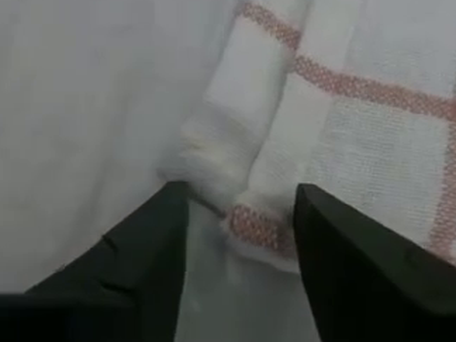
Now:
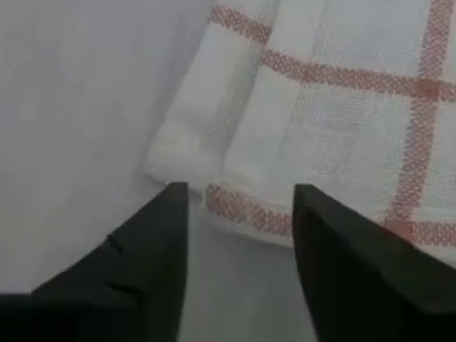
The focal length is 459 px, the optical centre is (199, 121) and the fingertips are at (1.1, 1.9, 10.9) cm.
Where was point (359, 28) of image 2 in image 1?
[395, 41]
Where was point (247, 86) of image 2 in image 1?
[275, 93]
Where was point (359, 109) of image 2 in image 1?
[394, 128]
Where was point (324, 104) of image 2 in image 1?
[357, 121]
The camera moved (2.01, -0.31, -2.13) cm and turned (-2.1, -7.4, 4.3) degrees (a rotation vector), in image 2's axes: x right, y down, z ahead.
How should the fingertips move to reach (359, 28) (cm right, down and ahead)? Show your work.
Match in image 1: (395, 41)
Lens distortion: small
Without the rotation = (395, 41) rotated by (2.1, 7.4, -4.3) degrees = (464, 0)
Disparity in x = 464 - 359 = 105 px
Pixels from centre = 464 - 199 = 265 px
Depth = (focal length * move right - pixels from centre * move ahead) / disparity = (459 * 2.01 - 265 * (-2.13)) / 105 = (922.59 - (-564.45)) / 105 = 1487.04 / 105 = 14.2 cm
Right of the camera = (x - centre x) * depth / focal length = (359 - 199) * 14.2 / 459 = 4.9 cm
Down from the camera = (y - centre y) * depth / focal length = (28 - 121) * 14.2 / 459 = -2.9 cm
Offset = (right, down, depth) - fingertips = (4.9, -2.9, 14.2) - (1.1, 1.9, 10.9) = (3.8, -4.8, 3.3) cm
If I closed now, would that point be between the fingertips? no
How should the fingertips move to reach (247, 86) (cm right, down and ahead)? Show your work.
Match in image 1: (275, 93)
Lens distortion: small
Without the rotation = (275, 93) rotated by (2.1, 7.4, -4.3) degrees = (335, 67)
Disparity in x = 335 - 247 = 88 px
Pixels from centre = 335 - 199 = 136 px
Depth = (focal length * move right - pixels from centre * move ahead) / disparity = (459 * 2.01 - 136 * (-2.13)) / 88 = (922.59 - (-289.68)) / 88 = 1212.27 / 88 = 13.8 cm
Right of the camera = (x - centre x) * depth / focal length = (247 - 199) * 13.8 / 459 = 1.4 cm
Down from the camera = (y - centre y) * depth / focal length = (86 - 121) * 13.8 / 459 = -1.1 cm
Offset = (right, down, depth) - fingertips = (1.4, -1.1, 13.8) - (1.1, 1.9, 10.9) = (0.3, -3.0, 2.9) cm
If I closed now, would that point be between the fingertips? no
